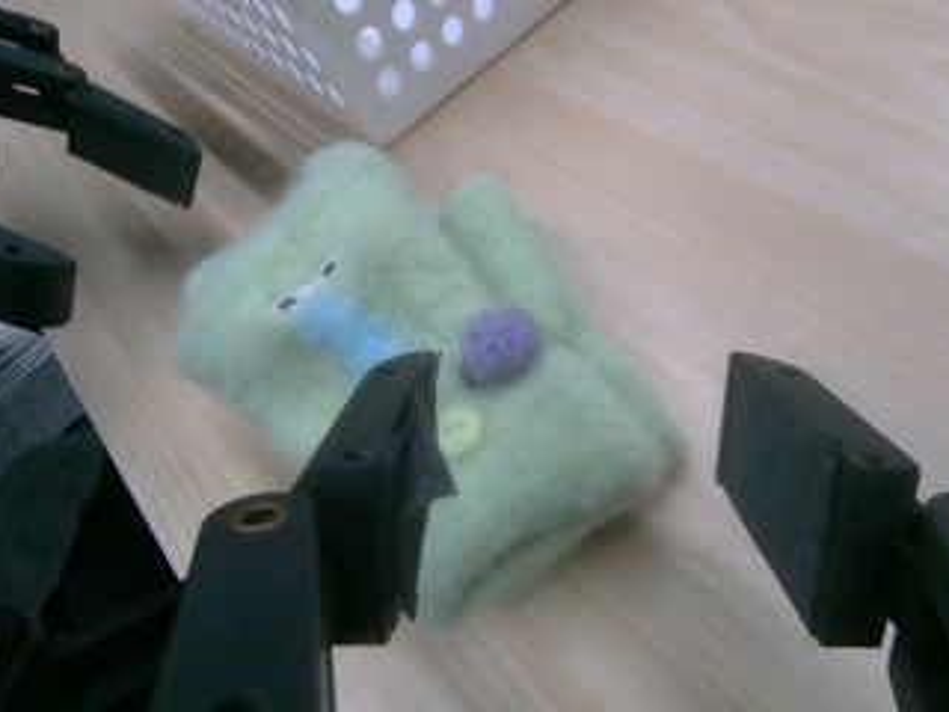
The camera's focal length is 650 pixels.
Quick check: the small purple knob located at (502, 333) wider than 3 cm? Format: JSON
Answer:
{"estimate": false}
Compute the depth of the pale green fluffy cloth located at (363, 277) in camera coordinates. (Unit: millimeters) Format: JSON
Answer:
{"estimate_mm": 146}
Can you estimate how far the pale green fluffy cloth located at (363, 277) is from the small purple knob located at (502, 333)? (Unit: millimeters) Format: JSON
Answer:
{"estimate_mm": 34}
